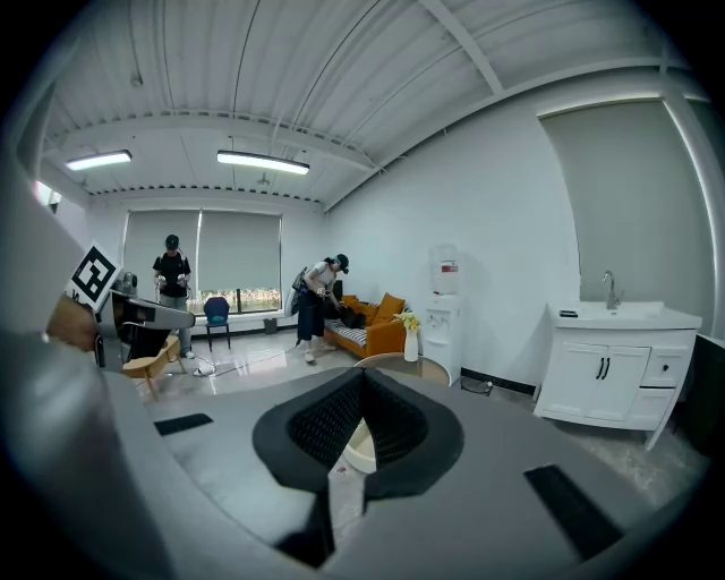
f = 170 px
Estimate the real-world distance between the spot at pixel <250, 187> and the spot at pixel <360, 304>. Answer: That's roughly 10 feet.
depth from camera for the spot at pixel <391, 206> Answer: It's 8 feet away.
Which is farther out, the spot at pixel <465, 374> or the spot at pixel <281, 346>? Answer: That's the spot at pixel <281, 346>.
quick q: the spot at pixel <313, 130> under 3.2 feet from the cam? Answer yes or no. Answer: No
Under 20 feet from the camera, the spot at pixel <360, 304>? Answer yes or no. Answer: Yes
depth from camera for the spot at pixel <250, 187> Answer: Looks like 9 feet.
